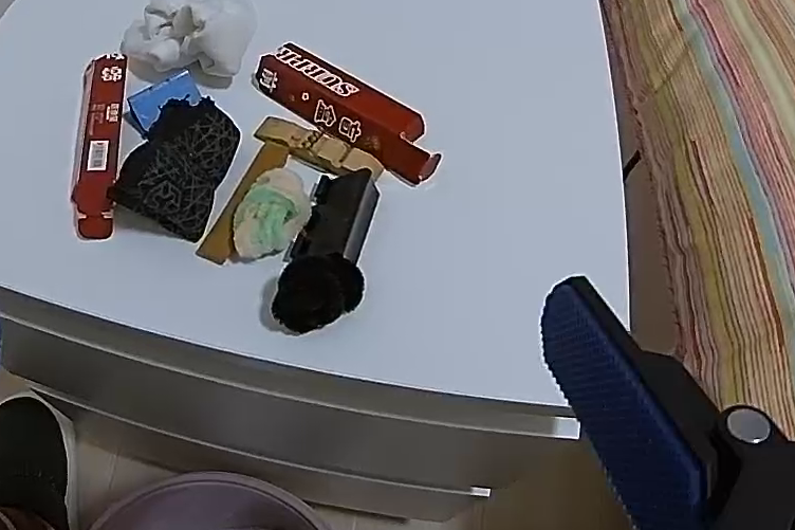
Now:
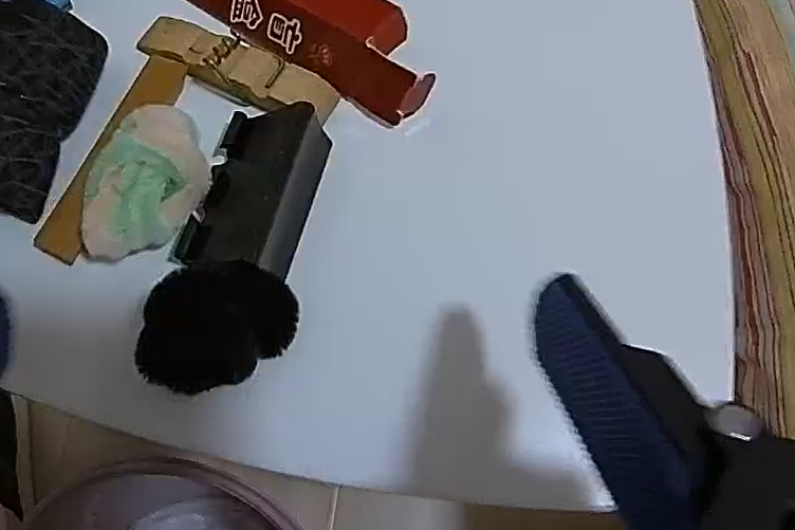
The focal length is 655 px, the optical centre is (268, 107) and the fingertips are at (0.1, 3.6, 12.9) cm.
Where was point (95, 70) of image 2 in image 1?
[233, 150]
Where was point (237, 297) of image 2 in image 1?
[334, 270]
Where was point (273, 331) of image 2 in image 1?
[351, 294]
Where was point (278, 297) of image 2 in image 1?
[353, 274]
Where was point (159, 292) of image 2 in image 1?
[287, 271]
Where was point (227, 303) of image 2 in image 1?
[329, 273]
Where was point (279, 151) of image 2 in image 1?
[350, 198]
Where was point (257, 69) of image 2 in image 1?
[334, 150]
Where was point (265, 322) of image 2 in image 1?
[348, 287]
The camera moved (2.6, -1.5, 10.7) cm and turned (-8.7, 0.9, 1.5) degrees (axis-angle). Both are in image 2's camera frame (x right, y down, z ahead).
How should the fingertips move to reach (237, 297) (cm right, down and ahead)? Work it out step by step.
In image 1: (334, 270)
Lens distortion: small
Without the rotation = (334, 270) rotated by (8.7, -0.9, -1.5) degrees = (325, 166)
Shift in y = 166 − 297 = -131 px
Pixels from centre = 166 − 107 = 59 px
Depth = (focal length × move down − pixels from centre × move ahead) ÷ shift = (655 × (-1.5) − 59 × 10.7) ÷ (-131) = (-982.5 − 631.3) ÷ (-131) = -1613.8 ÷ (-131) = 12.3 cm
Right of the camera = (x − centre x) × depth ÷ focal length = (237 − 268) × 12.3 ÷ 655 = -0.6 cm
Down from the camera = (y − centre y) × depth ÷ focal length = (297 − 107) × 12.3 ÷ 655 = 3.6 cm
From the fingertips = (right, down, depth) − fingertips = (-0.6, 3.6, 12.3) − (0.1, 3.6, 12.9) = (-0.7, 0.0, -0.6) cm
Between the fingers? yes
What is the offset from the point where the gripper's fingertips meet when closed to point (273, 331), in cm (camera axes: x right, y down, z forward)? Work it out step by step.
In image 1: (351, 294)
Lens distortion: small
Without the rotation = (351, 294) rotated by (8.7, -0.9, -1.5) degrees = (342, 188)
Shift in y = 188 − 331 = -143 px
Pixels from centre = 188 − 107 = 81 px
Depth = (focal length × move down − pixels from centre × move ahead) ÷ shift = (655 × (-1.5) − 81 × 10.7) ÷ (-143) = (-982.5 − 866.7) ÷ (-143) = -1849.2 ÷ (-143) = 12.9 cm
Right of the camera ≈ 0.1 cm
Down from the camera ≈ 4.6 cm
From the fingertips = (right, down, depth) − fingertips = (0.1, 4.6, 12.9) − (0.1, 3.6, 12.9) = (0.0, 1.0, 0.0) cm
Between the fingers? yes
